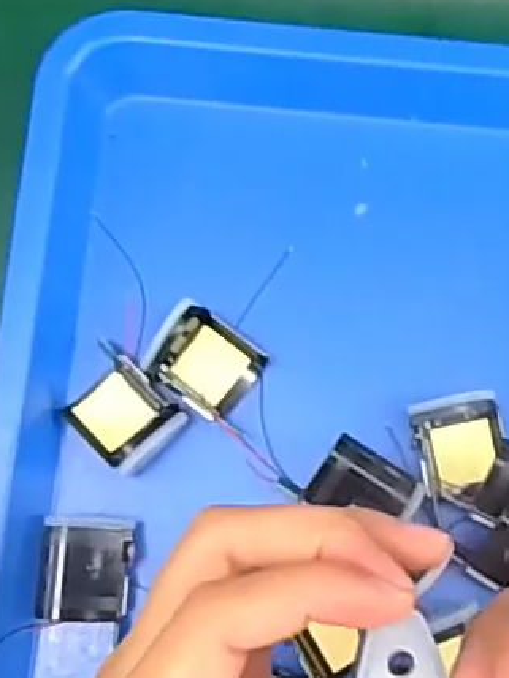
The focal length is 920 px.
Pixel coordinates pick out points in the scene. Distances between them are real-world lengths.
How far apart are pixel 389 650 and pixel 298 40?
0.303m

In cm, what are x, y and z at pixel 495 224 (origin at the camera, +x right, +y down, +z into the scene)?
(10.5, -5.0, 40.2)

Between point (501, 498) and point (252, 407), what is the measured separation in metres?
0.108

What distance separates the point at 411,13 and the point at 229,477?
0.223 m

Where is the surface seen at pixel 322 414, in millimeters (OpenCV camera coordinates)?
(29, 32, 390)

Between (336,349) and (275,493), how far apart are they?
6.8cm

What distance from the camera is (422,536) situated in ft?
0.700

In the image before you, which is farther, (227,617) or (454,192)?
(454,192)

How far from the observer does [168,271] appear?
0.389m

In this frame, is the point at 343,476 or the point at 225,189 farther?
the point at 225,189

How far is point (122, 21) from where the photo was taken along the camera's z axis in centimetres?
40.8

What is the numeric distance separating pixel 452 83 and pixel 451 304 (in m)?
0.098

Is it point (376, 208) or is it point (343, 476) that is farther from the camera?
point (376, 208)

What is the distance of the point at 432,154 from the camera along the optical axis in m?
0.408

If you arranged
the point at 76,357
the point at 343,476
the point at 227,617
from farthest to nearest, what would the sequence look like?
1. the point at 76,357
2. the point at 343,476
3. the point at 227,617

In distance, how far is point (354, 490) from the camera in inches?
14.01

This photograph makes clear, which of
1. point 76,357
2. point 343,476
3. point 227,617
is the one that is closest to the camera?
point 227,617

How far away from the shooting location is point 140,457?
1.212 feet

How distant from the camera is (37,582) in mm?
362

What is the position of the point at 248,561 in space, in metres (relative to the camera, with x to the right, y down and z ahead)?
(-0.001, 0.049, 0.198)

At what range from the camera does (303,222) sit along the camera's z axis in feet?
1.320

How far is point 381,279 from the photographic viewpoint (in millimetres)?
403

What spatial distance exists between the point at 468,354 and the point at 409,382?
0.029m
